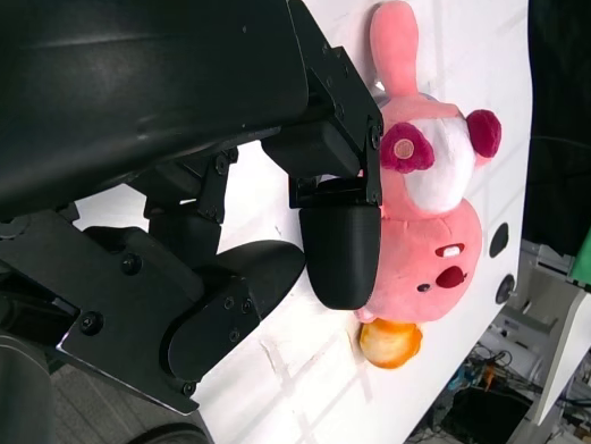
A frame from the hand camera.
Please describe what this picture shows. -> A black robotic gripper is positioned over a white surface beside a pink plush toy and a small orange and cream-colored object, with assorted equipment and cables visible in the background.
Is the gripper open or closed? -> It appears nearly closed.
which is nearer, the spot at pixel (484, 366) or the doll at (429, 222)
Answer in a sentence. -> The doll at (429, 222) is in front.
